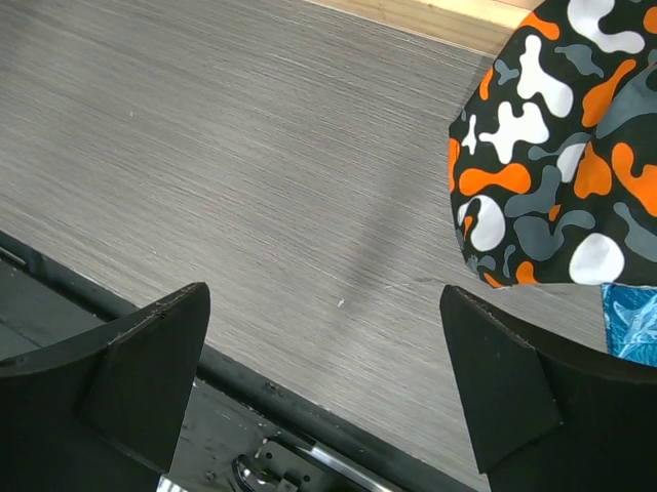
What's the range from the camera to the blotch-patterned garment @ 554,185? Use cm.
Estimated at 29.4 cm.
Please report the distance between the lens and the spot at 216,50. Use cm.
Around 39.3 cm.
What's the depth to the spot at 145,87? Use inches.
It's about 16.0 in away.
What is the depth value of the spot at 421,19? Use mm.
About 335 mm from the camera.
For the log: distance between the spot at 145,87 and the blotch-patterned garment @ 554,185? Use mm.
Estimated: 389 mm.
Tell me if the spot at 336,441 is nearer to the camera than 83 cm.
Yes
